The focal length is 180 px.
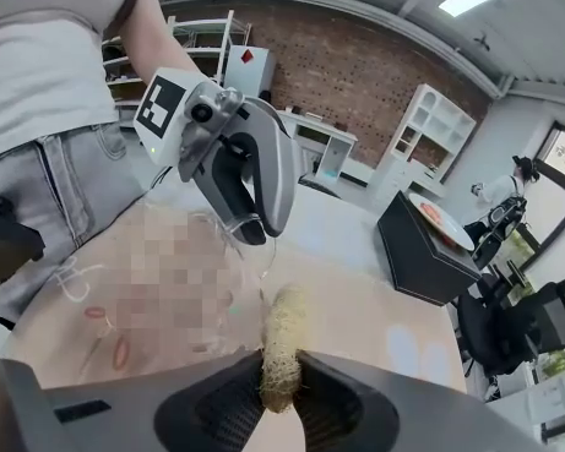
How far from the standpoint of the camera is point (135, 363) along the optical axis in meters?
0.108

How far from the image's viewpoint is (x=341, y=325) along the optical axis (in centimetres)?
19.3

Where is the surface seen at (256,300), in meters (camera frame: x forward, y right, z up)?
(0.194, -0.029, -0.083)

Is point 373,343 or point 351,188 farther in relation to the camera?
point 351,188

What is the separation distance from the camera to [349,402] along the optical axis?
45 mm

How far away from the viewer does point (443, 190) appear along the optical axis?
2430 mm

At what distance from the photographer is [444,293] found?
0.237 metres

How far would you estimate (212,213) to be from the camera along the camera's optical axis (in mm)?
295

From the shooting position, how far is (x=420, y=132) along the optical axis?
2268 millimetres

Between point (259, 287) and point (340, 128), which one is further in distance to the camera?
point (340, 128)

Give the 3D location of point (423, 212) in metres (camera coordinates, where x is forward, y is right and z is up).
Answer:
(0.264, 0.229, 0.030)

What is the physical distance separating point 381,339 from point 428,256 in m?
0.134

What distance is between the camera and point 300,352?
0.300ft

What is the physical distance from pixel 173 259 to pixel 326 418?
225mm

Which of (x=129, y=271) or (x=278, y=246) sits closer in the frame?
(x=129, y=271)

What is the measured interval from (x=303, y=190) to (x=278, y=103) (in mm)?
2986

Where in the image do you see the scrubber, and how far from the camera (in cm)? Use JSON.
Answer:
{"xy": [284, 348], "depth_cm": 9.2}

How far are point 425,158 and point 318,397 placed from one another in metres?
3.522
